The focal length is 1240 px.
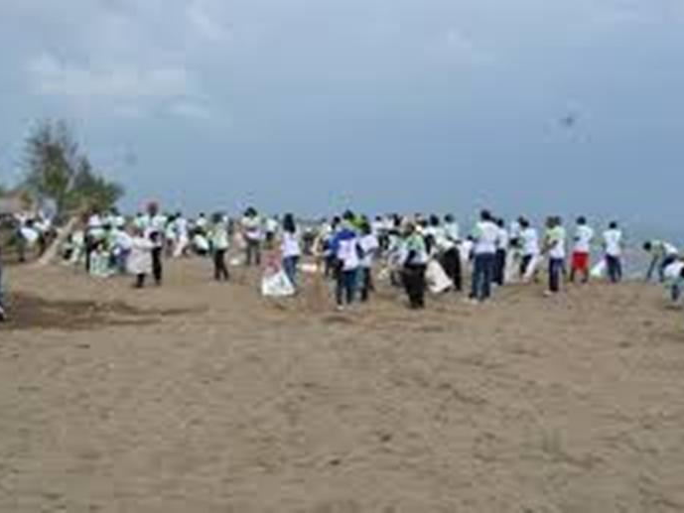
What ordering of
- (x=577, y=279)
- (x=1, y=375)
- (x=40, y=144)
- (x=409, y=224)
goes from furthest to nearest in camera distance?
(x=40, y=144) → (x=577, y=279) → (x=409, y=224) → (x=1, y=375)

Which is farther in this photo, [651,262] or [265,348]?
[651,262]

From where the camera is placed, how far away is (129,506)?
854 cm

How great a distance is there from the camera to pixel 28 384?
13.7 meters

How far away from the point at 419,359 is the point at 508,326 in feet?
14.5

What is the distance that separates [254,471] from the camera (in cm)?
962

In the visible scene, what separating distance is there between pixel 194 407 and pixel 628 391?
4794 mm

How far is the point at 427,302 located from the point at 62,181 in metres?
57.2

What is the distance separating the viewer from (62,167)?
3114 inches

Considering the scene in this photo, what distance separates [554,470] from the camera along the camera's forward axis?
384 inches

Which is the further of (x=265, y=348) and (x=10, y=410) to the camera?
(x=265, y=348)

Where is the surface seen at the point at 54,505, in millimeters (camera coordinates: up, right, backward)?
(-1728, -1996, -8606)

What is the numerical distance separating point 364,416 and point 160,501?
11.8 feet

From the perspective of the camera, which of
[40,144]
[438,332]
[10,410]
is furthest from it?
[40,144]

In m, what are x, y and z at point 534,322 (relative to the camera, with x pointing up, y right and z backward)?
(-1.12, 3.24, -20.88)

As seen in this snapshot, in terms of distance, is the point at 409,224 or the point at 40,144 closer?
the point at 409,224

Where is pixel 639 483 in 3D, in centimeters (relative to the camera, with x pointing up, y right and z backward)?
(-173, 226, -943)

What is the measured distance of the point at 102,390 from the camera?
13.3 meters

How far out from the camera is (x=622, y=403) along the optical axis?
12838 mm

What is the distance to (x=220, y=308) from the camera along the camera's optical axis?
2311 centimetres

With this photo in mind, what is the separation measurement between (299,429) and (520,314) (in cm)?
1170

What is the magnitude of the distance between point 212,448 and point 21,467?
1.61m

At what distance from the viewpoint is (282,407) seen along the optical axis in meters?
12.4
